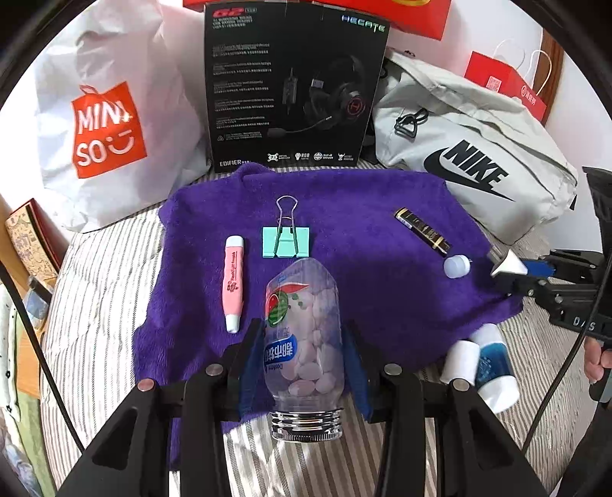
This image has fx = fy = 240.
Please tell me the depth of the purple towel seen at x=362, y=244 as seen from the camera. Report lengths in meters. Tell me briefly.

The camera is 0.231m from the purple towel seen at x=362, y=244.

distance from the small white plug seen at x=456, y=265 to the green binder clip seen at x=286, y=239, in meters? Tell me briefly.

Close to 0.174m.

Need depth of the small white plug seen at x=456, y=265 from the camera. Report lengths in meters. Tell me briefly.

0.203m.

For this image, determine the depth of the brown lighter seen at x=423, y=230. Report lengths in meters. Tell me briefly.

I'd say 0.241m.

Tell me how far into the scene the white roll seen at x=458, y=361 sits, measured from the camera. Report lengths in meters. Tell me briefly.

It's about 0.134m away.

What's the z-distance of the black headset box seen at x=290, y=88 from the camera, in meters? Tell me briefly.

Roughly 0.216m.

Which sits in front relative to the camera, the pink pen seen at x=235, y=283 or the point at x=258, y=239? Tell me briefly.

That's the pink pen seen at x=235, y=283.

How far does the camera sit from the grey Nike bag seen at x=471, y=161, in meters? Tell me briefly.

Looks like 0.234m.

